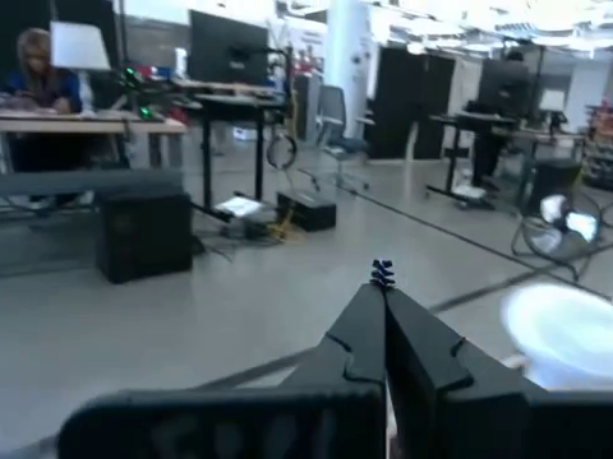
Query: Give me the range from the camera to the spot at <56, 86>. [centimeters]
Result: 248.1 cm
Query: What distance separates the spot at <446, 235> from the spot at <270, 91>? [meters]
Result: 1.802 m
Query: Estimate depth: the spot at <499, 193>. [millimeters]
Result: 4152 mm
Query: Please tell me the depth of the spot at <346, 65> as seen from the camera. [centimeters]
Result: 449.3 cm
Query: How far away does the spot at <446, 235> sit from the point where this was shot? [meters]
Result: 3.306 m
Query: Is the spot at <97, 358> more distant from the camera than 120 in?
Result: No
